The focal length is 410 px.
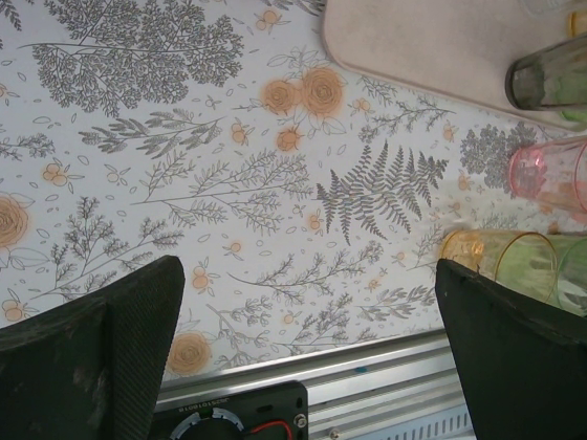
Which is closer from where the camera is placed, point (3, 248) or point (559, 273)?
point (3, 248)

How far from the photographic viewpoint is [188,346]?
366mm

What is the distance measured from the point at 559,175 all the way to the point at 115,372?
1.440 feet

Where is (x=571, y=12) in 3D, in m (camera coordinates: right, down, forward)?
(0.332, -0.248, 0.472)

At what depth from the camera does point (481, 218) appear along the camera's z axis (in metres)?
0.47

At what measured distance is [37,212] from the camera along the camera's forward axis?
12.27 inches

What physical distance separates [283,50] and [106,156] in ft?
0.57

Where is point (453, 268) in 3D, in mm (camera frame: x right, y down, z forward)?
(50, 15, 128)

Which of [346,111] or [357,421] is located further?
[357,421]

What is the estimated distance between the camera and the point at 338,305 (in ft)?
1.36

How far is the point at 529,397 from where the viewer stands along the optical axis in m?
0.08

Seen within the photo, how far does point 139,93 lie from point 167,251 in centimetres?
13.0

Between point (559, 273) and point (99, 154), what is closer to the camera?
point (99, 154)

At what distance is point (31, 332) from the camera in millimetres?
81

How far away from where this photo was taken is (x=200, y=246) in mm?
358

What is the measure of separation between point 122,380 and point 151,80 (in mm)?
279

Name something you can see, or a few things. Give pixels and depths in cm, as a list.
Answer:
- flowered counter [130,151]: 32.9 cm

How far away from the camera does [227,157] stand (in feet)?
1.17
